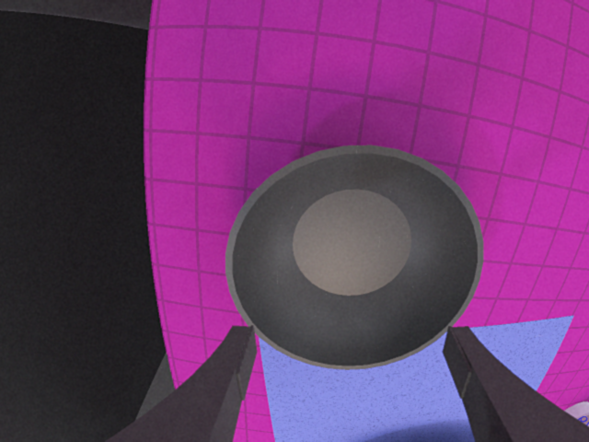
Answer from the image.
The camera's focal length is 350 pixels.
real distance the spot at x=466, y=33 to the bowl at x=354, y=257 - 4.8 inches
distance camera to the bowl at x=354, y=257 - 6.9 inches
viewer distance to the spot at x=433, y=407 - 9.0 inches
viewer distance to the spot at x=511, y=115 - 5.7 inches
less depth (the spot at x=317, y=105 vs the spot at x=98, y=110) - the spot at x=317, y=105
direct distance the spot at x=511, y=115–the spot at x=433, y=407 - 8.4 inches
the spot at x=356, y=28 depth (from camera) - 5.4 inches
